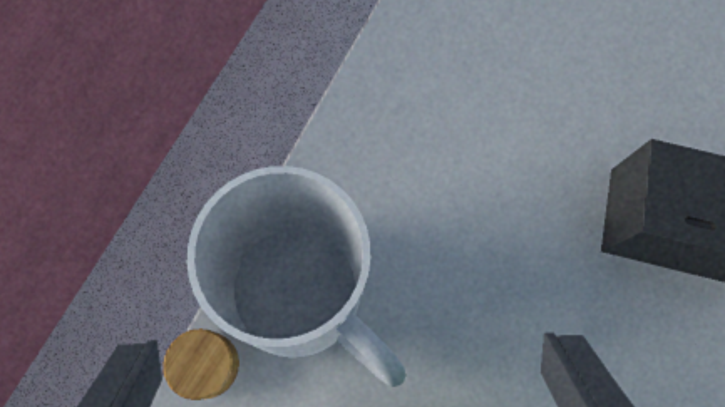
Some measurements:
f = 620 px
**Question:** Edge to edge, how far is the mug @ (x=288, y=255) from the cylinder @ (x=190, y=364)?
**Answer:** 0.008 m

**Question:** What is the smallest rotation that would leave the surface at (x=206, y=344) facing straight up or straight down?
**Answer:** 0 deg

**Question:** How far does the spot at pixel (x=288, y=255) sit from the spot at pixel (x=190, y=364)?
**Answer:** 0.080 m

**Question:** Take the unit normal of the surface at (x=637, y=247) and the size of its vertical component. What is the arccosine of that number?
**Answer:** 90 deg

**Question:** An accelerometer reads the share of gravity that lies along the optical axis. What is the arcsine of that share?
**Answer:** 74 deg

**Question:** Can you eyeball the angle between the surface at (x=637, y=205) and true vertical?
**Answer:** 1 deg

